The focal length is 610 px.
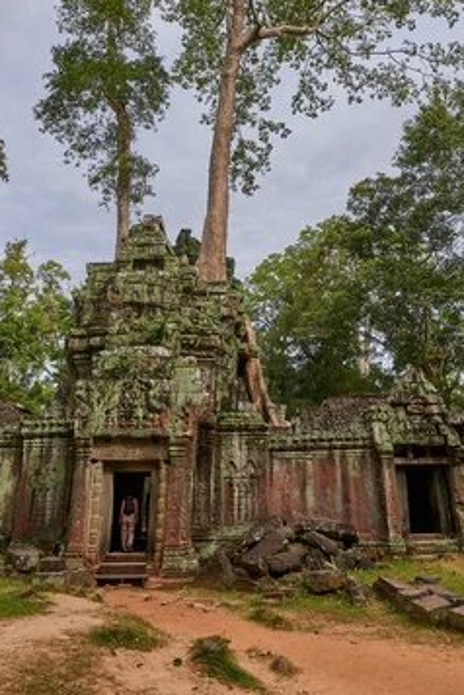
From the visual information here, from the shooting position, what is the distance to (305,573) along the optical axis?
10.7 meters

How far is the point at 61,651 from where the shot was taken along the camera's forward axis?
6399 mm

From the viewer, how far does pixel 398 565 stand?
1237 cm

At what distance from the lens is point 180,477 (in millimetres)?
11504

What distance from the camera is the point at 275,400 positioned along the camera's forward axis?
31146 mm

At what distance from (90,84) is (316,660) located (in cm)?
2166

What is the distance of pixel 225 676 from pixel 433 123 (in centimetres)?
2053

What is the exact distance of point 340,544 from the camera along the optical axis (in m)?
12.6

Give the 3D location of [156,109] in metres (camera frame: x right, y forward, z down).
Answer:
(-3.20, 24.66, -10.12)

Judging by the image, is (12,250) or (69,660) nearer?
(69,660)

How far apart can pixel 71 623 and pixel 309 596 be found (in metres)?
3.98

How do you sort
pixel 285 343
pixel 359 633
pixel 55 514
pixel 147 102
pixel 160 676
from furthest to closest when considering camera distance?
pixel 285 343, pixel 147 102, pixel 55 514, pixel 359 633, pixel 160 676

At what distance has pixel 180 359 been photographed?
39.9ft

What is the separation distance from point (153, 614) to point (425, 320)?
19569 millimetres

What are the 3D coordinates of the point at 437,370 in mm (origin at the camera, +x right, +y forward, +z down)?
(8340, 25290, 835)

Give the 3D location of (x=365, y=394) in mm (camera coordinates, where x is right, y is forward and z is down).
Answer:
(5491, 25770, 1805)

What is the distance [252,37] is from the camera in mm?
19471

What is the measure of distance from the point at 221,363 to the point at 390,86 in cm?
1293

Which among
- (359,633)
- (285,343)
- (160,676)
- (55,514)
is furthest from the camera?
(285,343)

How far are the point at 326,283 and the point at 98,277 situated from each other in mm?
14477

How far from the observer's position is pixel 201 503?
13.0 meters

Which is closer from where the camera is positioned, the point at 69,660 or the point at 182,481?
the point at 69,660
